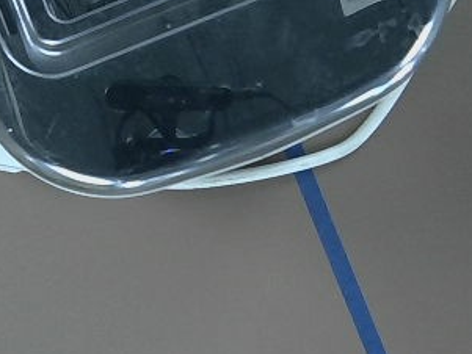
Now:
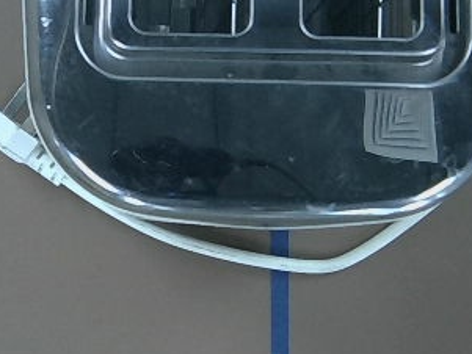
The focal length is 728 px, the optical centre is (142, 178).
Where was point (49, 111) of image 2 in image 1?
[13, 134]
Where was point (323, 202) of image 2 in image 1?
[307, 112]
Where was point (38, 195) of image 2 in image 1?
[47, 194]
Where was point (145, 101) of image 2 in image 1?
[97, 86]
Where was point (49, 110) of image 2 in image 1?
[12, 133]
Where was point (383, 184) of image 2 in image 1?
[357, 70]
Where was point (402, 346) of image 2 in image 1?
[446, 193]
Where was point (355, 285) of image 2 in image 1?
[379, 154]
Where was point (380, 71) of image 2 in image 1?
out of view
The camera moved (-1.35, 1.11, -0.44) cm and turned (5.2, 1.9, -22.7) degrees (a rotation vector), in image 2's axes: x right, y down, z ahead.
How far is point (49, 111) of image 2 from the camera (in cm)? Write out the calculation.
Same point in image 1: (13, 134)
Lens distortion: small
Corrected for the turn = (13, 134) rotated by (-5.2, -1.9, 22.7) degrees = (3, 147)
Shift in x = 3 - 49 = -46 px
Pixels from centre = 3 - 142 = -139 px
Depth = (focal length · move right - pixels from centre · move ahead) / shift = (728 · (-1.35) - (-139) · (-0.44)) / (-46) = (-982.8 - 61.16) / (-46) = -1043.96 / (-46) = 22.7 cm
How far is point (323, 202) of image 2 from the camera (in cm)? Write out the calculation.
Same point in image 1: (307, 112)
Lens distortion: small
Corrected for the turn = (307, 112) rotated by (-5.2, -1.9, 22.7) degrees = (282, 240)
Shift in x = 282 - 323 = -41 px
Pixels from centre = 282 - 142 = 140 px
Depth = (focal length · move right - pixels from centre · move ahead) / shift = (728 · (-1.35) - 140 · (-0.44)) / (-41) = (-982.8 - (-61.6)) / (-41) = -921.2 / (-41) = 22.5 cm
